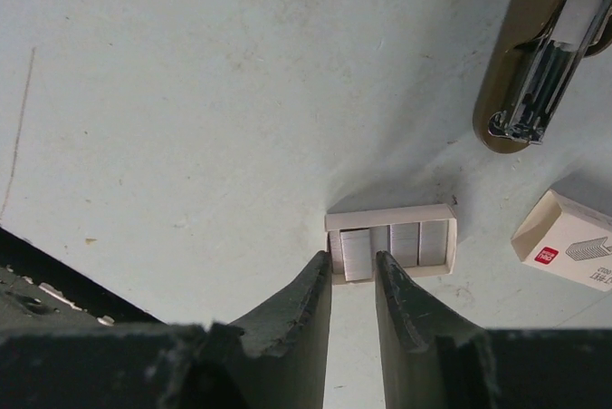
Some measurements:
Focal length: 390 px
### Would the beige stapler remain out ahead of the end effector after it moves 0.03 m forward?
Yes.

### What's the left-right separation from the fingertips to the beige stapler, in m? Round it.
Right: 0.07 m.

